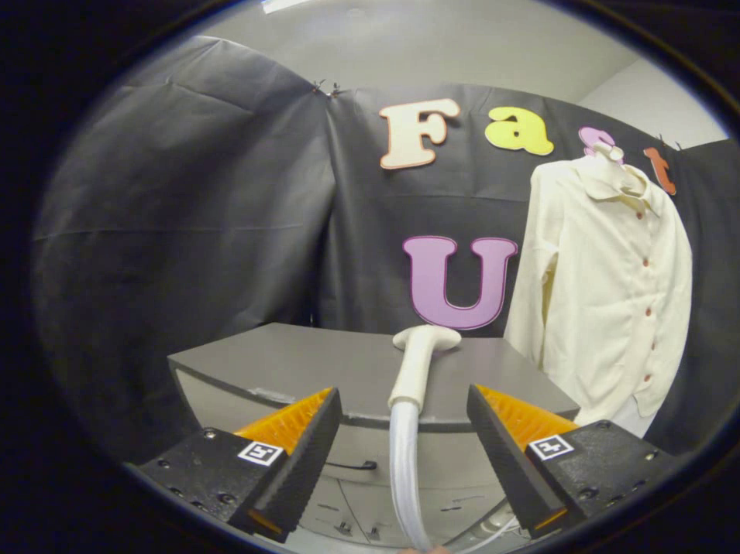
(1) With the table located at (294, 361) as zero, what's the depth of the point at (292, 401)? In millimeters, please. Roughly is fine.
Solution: -108 mm
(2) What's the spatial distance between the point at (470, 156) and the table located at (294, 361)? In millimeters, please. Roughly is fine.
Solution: 744 mm
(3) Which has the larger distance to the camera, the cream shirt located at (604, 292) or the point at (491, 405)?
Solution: the cream shirt located at (604, 292)
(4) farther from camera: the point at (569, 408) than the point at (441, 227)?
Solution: no
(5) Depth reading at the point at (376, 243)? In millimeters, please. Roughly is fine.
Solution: 733 mm
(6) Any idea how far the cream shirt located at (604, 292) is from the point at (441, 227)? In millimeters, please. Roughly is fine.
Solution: 478 mm
